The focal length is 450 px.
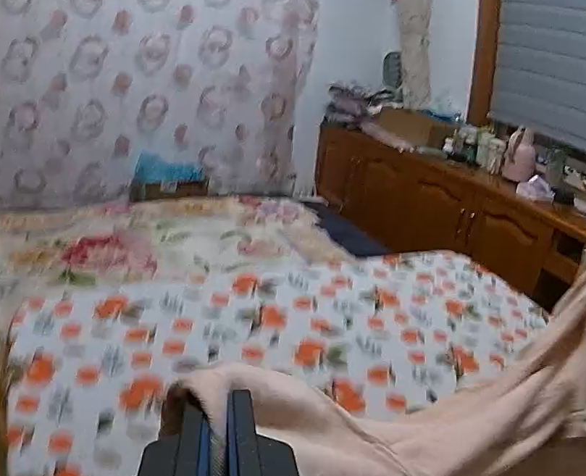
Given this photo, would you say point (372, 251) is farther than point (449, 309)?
Yes

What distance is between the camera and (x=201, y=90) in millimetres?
2118

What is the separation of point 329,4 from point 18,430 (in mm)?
2515

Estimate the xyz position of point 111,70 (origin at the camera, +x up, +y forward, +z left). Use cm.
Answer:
(80.9, 187.7, 80.8)

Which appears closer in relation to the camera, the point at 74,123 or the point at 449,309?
the point at 449,309

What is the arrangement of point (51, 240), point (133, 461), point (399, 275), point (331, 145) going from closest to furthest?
1. point (133, 461)
2. point (399, 275)
3. point (51, 240)
4. point (331, 145)

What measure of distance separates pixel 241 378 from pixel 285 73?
233.2 centimetres

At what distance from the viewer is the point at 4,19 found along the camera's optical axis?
1.523m

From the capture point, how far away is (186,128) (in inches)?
84.62

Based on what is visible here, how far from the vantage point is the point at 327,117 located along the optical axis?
97.90 inches

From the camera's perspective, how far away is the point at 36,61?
5.492 feet

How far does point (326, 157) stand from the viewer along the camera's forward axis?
2.529m

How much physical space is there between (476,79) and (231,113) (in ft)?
4.128

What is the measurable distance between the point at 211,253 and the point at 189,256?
6.9cm

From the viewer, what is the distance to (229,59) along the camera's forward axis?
2.116 m

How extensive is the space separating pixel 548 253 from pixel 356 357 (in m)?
1.262

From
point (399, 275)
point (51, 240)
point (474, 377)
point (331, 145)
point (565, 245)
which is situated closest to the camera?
point (474, 377)

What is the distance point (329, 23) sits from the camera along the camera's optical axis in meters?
2.309

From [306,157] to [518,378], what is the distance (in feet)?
8.022

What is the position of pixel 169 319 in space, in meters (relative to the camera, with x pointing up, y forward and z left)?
(-0.080, 0.430, 0.123)

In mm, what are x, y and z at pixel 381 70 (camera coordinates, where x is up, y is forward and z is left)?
(1025, 2583, -562)

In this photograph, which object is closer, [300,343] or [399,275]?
[300,343]

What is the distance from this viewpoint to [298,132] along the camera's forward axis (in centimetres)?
248.7
